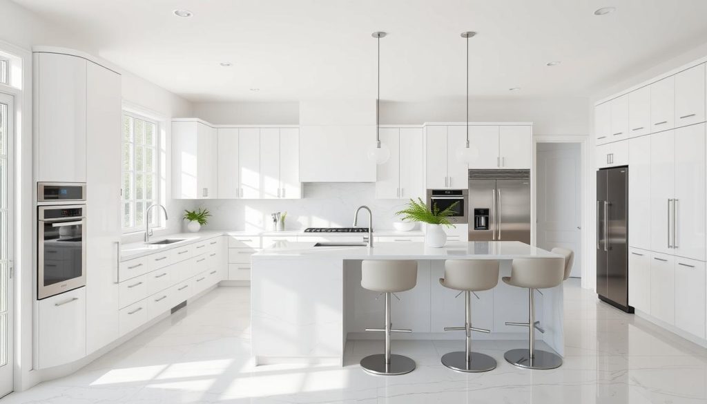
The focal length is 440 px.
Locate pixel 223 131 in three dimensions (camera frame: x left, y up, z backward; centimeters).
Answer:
(194, 105, -662)

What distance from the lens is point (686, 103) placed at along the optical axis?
3961 mm

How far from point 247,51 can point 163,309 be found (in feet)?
9.33

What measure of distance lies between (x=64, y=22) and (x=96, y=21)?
25 cm

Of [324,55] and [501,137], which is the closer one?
[324,55]

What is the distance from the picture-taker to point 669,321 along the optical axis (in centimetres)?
423

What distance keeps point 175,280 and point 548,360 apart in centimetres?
388

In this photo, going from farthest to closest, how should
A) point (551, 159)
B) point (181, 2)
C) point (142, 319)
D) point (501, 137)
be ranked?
point (551, 159), point (501, 137), point (142, 319), point (181, 2)

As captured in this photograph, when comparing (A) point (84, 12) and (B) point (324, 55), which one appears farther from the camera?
(B) point (324, 55)

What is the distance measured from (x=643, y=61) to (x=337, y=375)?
450 cm

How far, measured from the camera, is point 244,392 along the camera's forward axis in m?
3.08

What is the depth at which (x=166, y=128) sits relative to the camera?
6.07m

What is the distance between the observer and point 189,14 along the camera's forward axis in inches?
136

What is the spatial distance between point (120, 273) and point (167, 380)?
3.69 ft

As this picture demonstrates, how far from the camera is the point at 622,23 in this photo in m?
3.67

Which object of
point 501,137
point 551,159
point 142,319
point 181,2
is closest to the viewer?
point 181,2

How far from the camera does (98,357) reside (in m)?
3.76

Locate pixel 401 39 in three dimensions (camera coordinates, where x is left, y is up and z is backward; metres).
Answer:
(-0.44, 1.48, -4.04)

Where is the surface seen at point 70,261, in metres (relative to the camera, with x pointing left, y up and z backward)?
(2.11, -0.44, -3.31)

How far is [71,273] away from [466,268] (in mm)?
2962

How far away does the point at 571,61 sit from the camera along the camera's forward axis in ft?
15.6

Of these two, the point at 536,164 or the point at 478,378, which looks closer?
the point at 478,378

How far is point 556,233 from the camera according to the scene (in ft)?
24.4
